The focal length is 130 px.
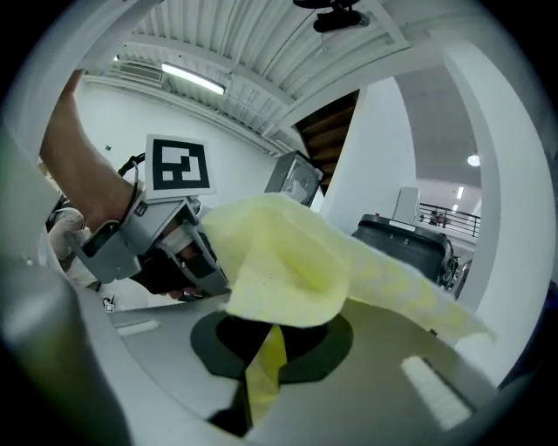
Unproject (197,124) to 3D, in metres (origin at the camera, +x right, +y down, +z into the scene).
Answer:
(-1.875, -2.243, 2.376)

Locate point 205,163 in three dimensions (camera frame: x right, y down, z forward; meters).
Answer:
(-0.073, -0.057, 0.117)

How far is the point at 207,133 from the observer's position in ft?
8.34

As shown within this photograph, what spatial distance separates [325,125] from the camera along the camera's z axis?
5.609 feet

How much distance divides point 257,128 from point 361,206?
3.02 metres

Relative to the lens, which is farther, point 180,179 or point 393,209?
point 393,209

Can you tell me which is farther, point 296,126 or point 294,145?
point 294,145

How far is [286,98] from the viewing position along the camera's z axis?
1.59 meters

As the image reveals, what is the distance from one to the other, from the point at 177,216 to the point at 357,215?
116.0 centimetres

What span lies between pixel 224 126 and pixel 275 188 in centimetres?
234.5

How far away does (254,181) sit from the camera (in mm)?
3216

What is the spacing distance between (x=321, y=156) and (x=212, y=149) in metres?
2.40

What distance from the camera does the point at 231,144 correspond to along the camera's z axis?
2835 millimetres

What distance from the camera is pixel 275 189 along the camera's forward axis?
1745mm

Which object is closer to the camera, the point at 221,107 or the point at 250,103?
the point at 250,103

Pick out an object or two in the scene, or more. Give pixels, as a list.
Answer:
- cloth (296, 260)

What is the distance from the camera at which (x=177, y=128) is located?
2.19m

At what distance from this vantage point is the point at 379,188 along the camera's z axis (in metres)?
1.13
